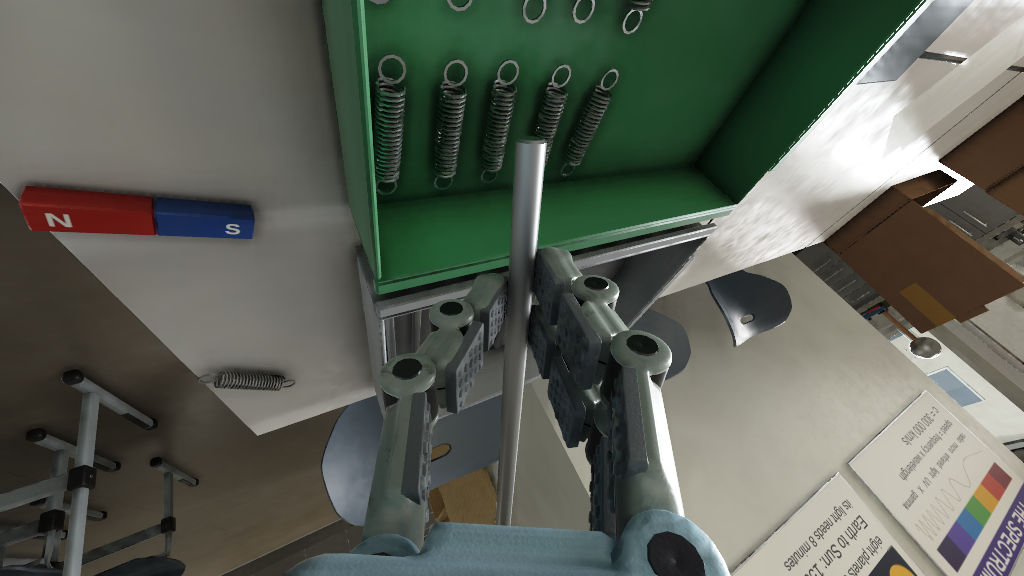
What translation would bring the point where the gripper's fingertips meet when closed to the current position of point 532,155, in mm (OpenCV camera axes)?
(3, -48, -31)

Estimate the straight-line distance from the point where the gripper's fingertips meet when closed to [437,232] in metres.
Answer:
0.14

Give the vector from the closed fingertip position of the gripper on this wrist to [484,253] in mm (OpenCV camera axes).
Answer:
(-23, -32, 120)

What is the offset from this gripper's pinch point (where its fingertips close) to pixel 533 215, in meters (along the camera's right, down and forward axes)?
(0.004, -0.032, -0.020)

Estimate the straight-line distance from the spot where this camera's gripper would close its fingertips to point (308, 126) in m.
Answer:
0.17

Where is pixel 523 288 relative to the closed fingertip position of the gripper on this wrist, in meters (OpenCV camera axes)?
(0.001, -0.007, -0.005)

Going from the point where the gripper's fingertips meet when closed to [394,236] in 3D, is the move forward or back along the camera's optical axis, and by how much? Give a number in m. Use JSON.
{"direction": "forward", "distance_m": 0.109}

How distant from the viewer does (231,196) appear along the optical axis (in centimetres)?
22.4

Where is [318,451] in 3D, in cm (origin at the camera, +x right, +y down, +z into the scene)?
(-134.1, 113.3, 254.2)

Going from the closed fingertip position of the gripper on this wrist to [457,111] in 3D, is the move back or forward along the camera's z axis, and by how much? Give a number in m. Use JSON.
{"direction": "forward", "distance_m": 0.078}

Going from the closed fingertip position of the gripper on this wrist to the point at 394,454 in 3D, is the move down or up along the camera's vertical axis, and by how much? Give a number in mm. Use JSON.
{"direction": "down", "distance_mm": 29}

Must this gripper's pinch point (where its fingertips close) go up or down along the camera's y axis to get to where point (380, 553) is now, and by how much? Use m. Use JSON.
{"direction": "down", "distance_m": 0.037}

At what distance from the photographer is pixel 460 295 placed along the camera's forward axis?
0.941 feet

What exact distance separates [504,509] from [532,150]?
209mm

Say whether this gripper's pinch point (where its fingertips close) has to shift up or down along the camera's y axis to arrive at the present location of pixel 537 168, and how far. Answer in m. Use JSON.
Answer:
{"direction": "up", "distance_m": 0.045}

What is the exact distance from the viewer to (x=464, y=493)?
2317 mm

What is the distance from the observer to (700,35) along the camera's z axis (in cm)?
28.3

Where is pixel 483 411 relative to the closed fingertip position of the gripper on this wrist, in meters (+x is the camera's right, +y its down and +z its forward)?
(-0.075, 0.306, 0.782)
